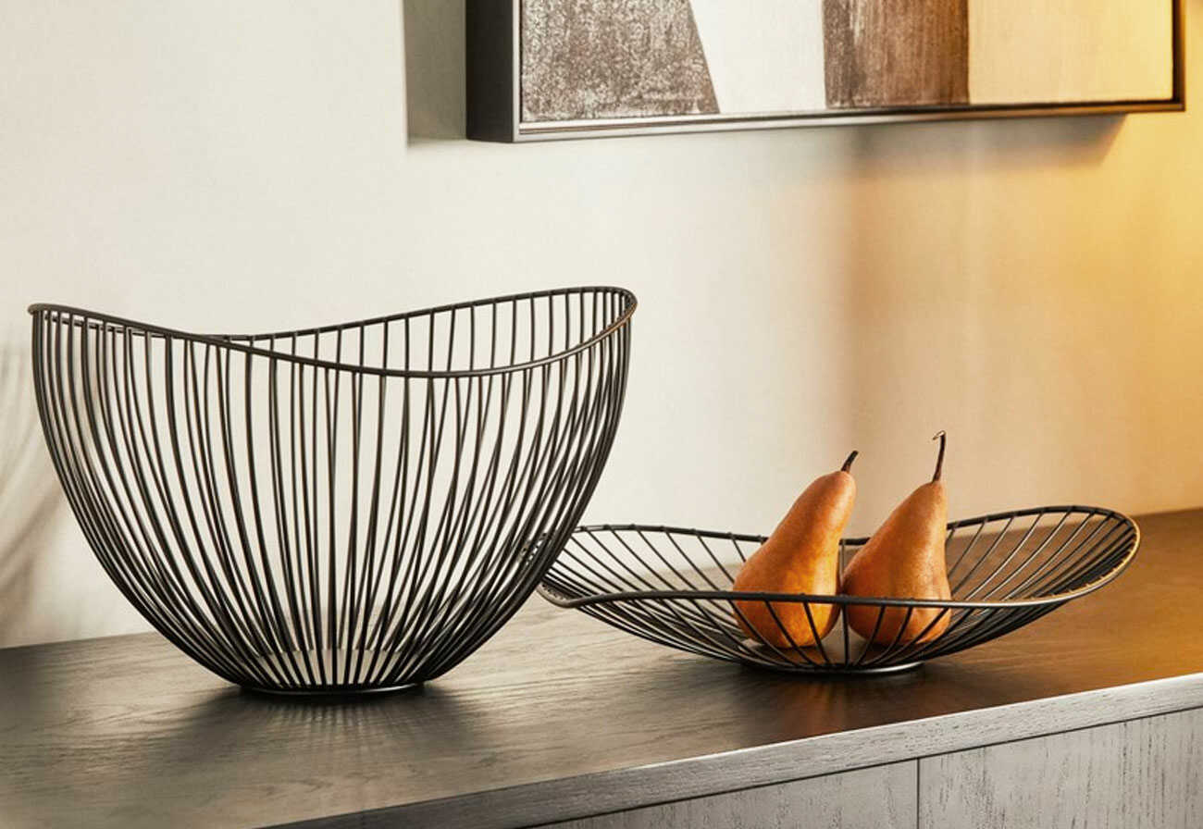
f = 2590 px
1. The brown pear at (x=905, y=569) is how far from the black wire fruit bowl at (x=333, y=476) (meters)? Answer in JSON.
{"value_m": 0.307}
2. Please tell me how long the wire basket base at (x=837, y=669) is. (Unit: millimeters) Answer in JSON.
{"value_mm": 92}
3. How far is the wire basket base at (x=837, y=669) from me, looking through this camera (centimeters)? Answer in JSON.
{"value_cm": 134.1}
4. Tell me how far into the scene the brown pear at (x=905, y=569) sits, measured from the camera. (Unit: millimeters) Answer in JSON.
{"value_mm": 1354}
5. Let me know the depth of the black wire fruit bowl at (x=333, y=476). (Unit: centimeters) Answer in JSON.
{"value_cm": 126.9}
